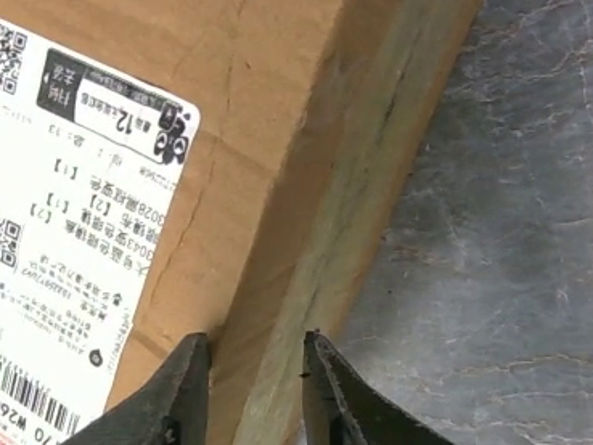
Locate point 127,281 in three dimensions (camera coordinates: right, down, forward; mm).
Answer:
(-43, 15, 158)

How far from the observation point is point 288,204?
14.9cm

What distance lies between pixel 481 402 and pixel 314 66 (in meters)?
0.161

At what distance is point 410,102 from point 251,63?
0.241 feet

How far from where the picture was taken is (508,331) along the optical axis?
232 mm

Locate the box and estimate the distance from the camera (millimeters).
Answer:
(156, 31), 146 millimeters

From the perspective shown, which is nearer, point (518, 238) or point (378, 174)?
point (378, 174)

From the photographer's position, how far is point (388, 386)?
9.97 inches

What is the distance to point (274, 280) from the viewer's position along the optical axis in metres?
0.161

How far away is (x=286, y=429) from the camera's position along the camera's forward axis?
0.242 meters

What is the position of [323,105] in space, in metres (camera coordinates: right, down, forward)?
(0.006, -0.026, 0.142)

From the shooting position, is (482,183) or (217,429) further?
(482,183)

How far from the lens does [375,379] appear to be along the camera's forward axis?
255mm

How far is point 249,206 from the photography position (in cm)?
14.3

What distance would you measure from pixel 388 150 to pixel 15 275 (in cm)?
11.6

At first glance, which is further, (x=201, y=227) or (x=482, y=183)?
(x=482, y=183)

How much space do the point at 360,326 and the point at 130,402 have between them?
16.6 centimetres

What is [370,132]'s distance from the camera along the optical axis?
0.177 meters
